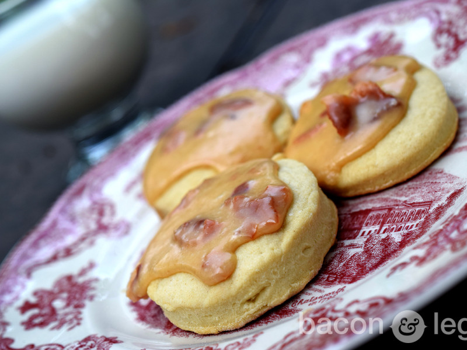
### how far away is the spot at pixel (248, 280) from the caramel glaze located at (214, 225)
About 1.8 centimetres

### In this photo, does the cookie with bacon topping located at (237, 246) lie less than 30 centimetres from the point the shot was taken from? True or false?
True

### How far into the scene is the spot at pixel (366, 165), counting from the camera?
About 22.2 centimetres

